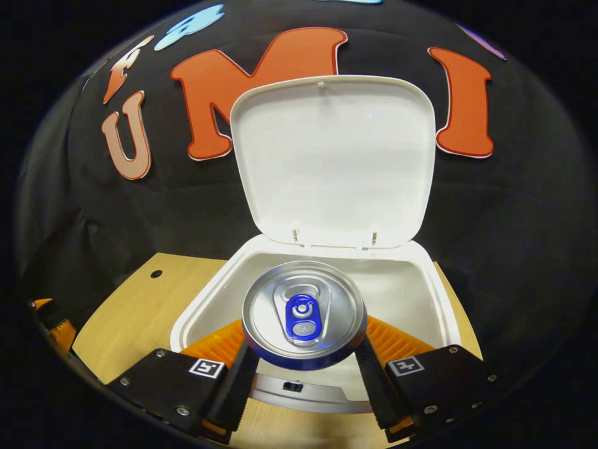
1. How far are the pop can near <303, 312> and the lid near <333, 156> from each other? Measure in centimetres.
approximately 14.5 cm
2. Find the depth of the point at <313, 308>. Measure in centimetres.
approximately 7.7 cm
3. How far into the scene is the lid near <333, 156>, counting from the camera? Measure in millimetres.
approximately 165 mm
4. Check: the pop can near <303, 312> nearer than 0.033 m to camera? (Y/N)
N
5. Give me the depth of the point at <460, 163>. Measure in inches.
approximately 11.0 in
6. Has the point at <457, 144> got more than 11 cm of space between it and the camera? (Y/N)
Y
